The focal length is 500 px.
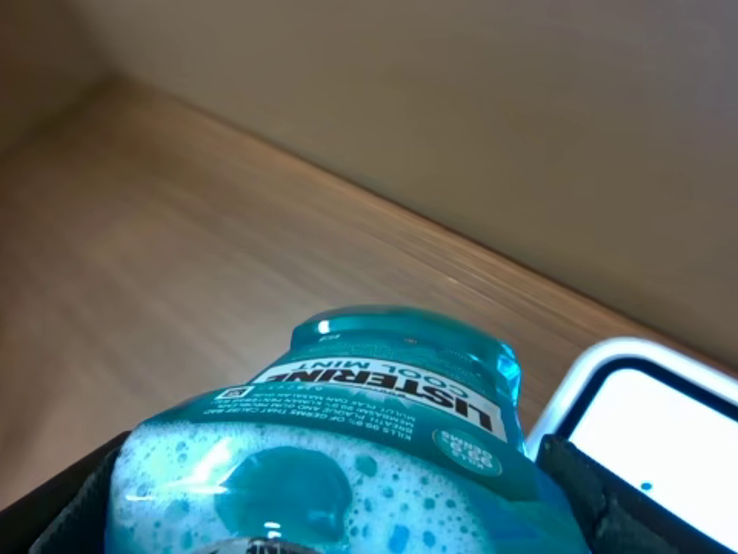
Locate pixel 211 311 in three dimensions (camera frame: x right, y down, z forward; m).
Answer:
(-0.127, 0.028, 0.395)

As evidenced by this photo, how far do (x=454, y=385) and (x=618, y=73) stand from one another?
17.1 centimetres

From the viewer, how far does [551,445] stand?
9.1 cm

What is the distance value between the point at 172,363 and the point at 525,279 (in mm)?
265

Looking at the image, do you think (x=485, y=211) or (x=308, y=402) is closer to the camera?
(x=308, y=402)

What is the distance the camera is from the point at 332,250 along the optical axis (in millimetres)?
403

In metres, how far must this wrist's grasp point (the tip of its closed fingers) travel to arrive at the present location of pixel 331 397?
0.02

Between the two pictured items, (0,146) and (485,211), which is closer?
(485,211)

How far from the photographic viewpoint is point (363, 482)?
66mm

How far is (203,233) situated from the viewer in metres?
0.45

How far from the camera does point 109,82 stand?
696 millimetres

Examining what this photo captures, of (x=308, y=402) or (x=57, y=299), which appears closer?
(x=308, y=402)

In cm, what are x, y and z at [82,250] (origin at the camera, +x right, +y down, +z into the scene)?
(-28.8, -2.7, 48.5)

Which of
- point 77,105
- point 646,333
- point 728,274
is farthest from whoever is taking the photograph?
point 77,105

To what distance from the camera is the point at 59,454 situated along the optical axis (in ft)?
1.15

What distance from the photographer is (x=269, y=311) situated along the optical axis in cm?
38.1

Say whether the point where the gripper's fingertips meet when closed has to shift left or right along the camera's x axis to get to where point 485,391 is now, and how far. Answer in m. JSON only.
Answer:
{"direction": "right", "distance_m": 0.027}

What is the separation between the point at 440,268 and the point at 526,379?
0.10 metres

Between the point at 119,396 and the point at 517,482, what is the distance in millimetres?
368

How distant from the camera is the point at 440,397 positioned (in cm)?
8.7

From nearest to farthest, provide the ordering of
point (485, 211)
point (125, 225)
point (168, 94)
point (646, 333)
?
1. point (646, 333)
2. point (485, 211)
3. point (125, 225)
4. point (168, 94)

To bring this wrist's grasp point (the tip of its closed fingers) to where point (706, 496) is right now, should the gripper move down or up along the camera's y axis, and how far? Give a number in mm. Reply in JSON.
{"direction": "down", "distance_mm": 43}

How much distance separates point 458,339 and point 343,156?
0.33 m

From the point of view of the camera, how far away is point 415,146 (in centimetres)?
33.9

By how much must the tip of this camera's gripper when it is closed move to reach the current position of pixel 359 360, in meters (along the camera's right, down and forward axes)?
(0.003, -0.019, 0.001)

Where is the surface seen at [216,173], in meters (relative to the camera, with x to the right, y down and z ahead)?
(-0.157, -0.106, 0.503)

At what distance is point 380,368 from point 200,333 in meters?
0.32
